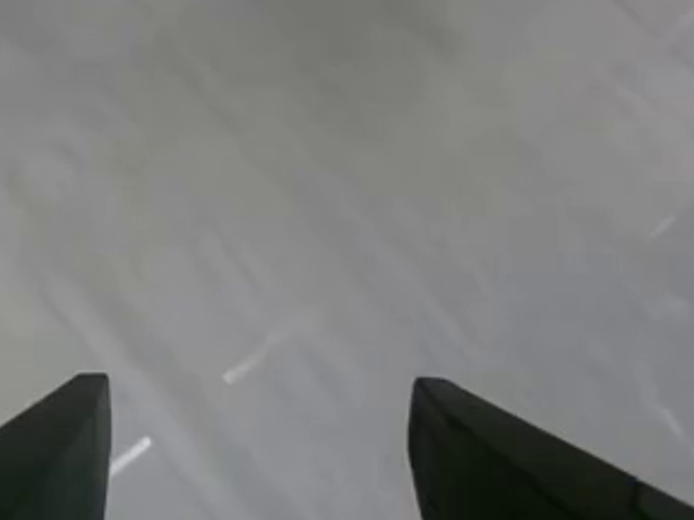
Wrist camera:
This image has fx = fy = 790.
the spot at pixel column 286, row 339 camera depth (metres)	0.214
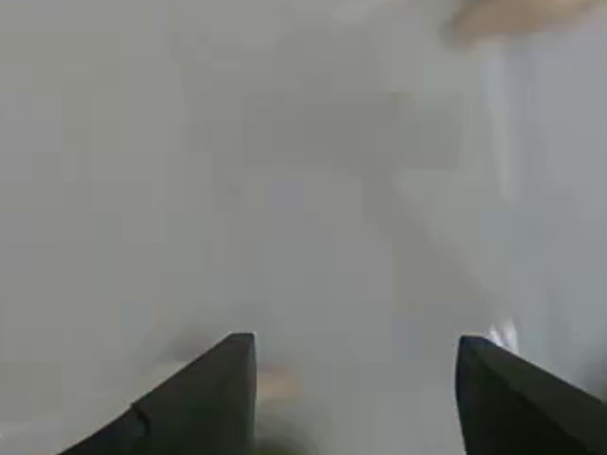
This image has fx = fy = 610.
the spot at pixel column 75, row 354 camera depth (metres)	0.298
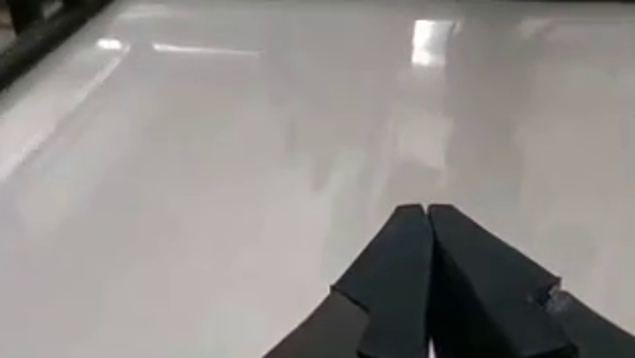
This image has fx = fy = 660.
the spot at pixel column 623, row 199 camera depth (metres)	0.345
